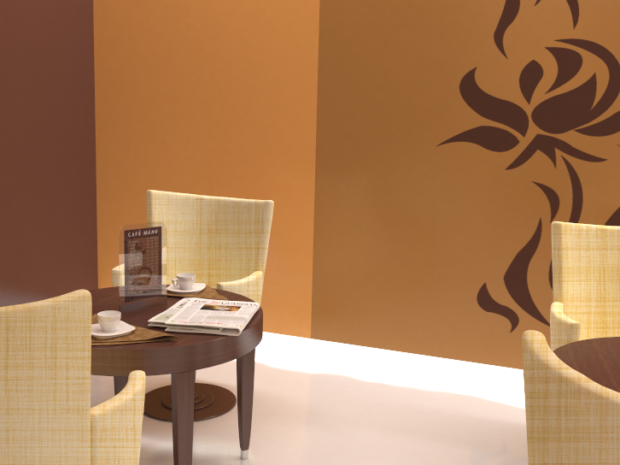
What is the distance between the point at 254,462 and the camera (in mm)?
3187

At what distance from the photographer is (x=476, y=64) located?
3.90 metres

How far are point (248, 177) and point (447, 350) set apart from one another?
5.03 ft

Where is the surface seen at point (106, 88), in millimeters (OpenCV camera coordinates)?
(-1277, -904, 4798)

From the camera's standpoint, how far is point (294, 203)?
14.5 ft

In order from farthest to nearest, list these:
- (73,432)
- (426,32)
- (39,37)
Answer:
(39,37)
(426,32)
(73,432)

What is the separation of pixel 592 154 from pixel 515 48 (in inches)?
26.2

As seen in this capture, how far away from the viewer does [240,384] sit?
315 centimetres

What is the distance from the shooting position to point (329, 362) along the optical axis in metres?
4.40

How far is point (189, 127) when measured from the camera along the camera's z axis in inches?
182

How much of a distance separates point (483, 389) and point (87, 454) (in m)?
2.53

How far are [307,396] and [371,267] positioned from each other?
2.73 ft

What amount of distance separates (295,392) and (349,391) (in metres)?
0.28

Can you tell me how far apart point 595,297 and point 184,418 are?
6.17 ft

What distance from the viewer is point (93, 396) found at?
3859mm

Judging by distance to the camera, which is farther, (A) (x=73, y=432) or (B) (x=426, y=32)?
(B) (x=426, y=32)

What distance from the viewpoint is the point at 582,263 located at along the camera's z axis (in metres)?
3.30

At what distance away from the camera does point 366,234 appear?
428 cm

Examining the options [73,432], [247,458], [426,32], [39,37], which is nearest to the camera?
[73,432]

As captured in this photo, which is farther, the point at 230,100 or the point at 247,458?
the point at 230,100

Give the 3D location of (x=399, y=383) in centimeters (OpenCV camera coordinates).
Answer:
(48, 82, 410)

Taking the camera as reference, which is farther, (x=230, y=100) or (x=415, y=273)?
(x=230, y=100)

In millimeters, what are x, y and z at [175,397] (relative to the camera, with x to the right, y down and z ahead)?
(-452, 557, 2589)
